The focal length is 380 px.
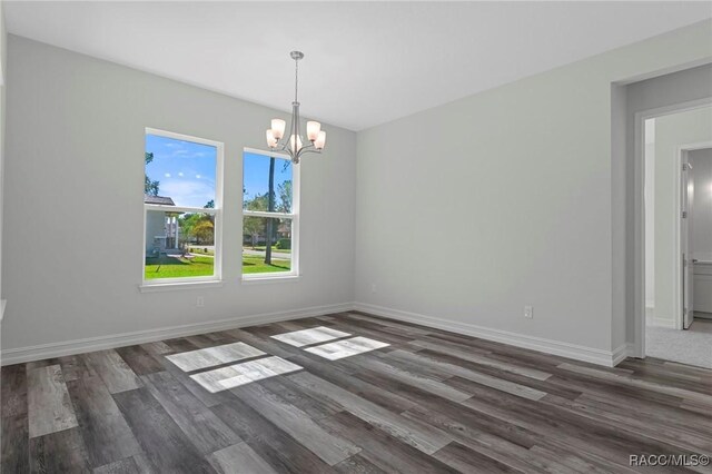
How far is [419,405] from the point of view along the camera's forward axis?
2.60 metres

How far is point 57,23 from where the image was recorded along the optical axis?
10.5ft

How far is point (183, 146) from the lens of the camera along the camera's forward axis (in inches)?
176

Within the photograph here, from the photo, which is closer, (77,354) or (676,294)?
(77,354)

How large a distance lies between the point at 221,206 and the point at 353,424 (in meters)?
3.23

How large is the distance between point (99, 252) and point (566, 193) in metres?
4.64

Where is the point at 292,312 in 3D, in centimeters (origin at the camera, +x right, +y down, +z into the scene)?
(-89, 105, 534)

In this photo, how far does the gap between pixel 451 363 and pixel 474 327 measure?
111 centimetres

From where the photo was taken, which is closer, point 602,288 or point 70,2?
point 70,2

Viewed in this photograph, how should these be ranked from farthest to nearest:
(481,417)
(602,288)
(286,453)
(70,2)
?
(602,288) → (70,2) → (481,417) → (286,453)

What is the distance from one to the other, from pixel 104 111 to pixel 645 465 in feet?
16.5

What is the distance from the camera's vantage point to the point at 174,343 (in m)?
4.04

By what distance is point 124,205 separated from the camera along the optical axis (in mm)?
3945

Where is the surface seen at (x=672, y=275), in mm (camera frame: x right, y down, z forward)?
(4114, 499, 4973)

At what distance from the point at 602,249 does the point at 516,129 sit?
4.97 feet

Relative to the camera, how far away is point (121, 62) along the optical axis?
12.7 ft

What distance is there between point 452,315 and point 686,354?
230 cm

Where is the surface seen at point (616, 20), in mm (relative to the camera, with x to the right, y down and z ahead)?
(2057, -1706, 3016)

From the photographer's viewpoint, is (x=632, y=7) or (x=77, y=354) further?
(x=77, y=354)

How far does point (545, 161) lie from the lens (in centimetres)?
388

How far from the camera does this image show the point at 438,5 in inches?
113

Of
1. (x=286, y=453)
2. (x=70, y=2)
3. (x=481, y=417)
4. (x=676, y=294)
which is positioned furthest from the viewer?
(x=676, y=294)

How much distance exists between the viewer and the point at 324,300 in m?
5.76
